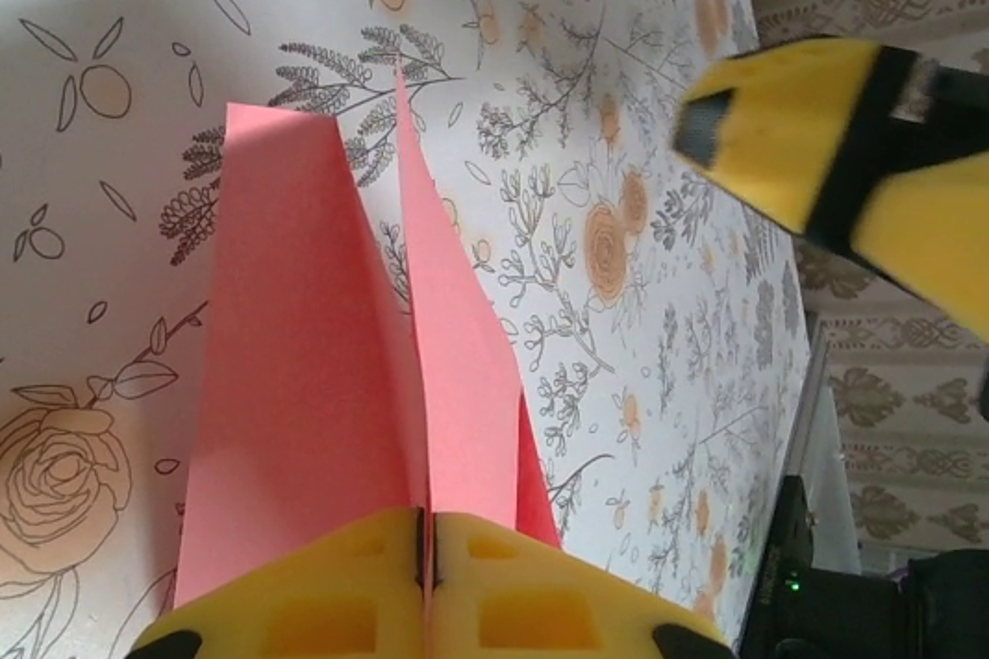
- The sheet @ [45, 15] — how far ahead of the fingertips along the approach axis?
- 52 millimetres
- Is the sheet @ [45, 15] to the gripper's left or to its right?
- left
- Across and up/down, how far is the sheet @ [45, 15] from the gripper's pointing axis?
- 61 millimetres left and 61 millimetres up
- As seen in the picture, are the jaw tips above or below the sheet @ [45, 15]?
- below
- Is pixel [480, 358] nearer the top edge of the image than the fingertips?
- yes
